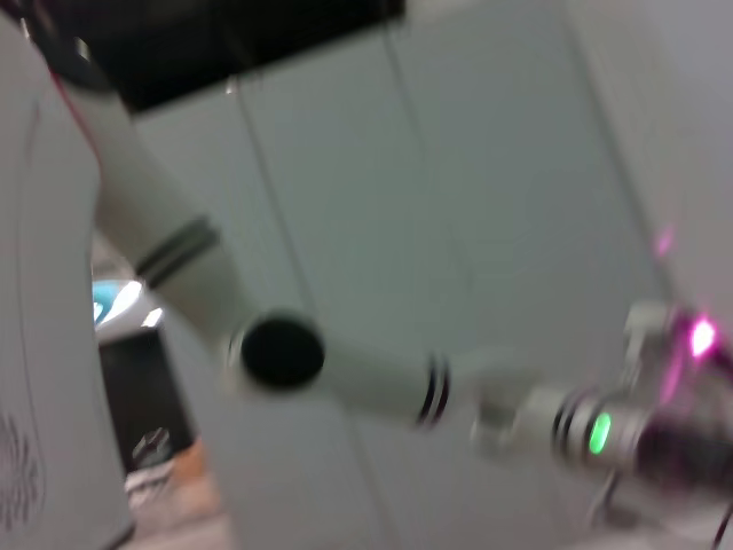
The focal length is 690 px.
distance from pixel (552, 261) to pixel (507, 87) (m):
0.4
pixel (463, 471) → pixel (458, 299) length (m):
0.4
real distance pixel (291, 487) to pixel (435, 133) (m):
0.9
